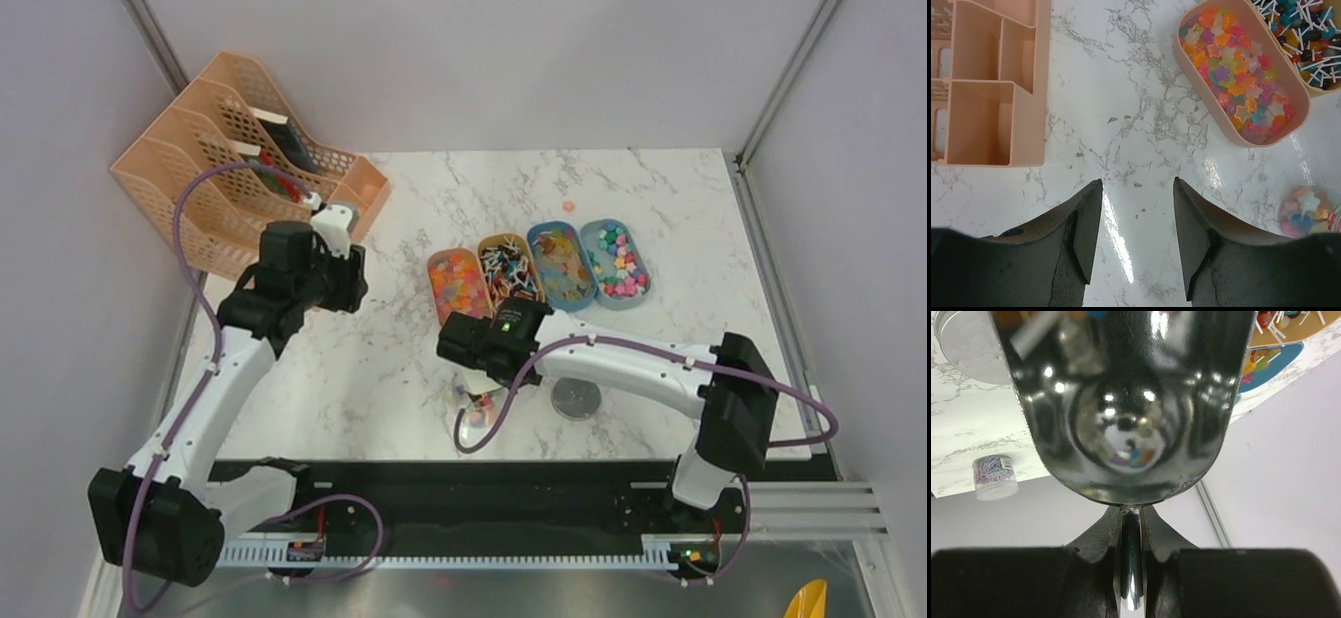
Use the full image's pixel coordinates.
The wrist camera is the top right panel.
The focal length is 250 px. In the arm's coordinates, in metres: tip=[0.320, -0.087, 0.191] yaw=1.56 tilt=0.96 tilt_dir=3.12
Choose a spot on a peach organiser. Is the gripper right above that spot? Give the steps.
Peach organiser: at (989, 82)
Going straight down, the gripper lands at: (1138, 180)
Error right in the image ≈ -0.143 m
Error up in the image ≈ 0.096 m
Image right, in the arm's axes = (cos(yaw), sin(yaw)) = (cos(1.56), sin(1.56)) = (0.011, 1.000)
Image up, in the arm's axes = (-sin(yaw), cos(yaw)) = (-1.000, 0.011)
Move = error right × image right + error up × image up = -0.143 × (0.011, 1.000) + 0.096 × (-1.000, 0.011) = (-0.098, -0.142) m
Goal = tip + move = (0.320, -0.087) + (-0.098, -0.142) = (0.222, -0.229) m
Length of the move = √((-0.098)² + (-0.142)²) = 0.173 m
Lined up (within 0.02 m)? 0.173 ≥ 0.02, so no
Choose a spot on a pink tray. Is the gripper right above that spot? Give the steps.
Pink tray: at (1255, 143)
Going straight down, the gripper lands at: (1138, 180)
Error right in the image ≈ 0.148 m
Error up in the image ≈ 0.046 m
Image right, in the arm's axes = (cos(yaw), sin(yaw)) = (cos(1.56), sin(1.56)) = (0.011, 1.000)
Image up, in the arm's axes = (-sin(yaw), cos(yaw)) = (-1.000, 0.011)
Move = error right × image right + error up × image up = 0.148 × (0.011, 1.000) + 0.046 × (-1.000, 0.011) = (-0.044, 0.149) m
Goal = tip + move = (0.320, -0.087) + (-0.044, 0.149) = (0.276, 0.062) m
Length of the move = √((-0.044)² + 0.149²) = 0.155 m
Lined up (within 0.02 m)? 0.155 ≥ 0.02, so no
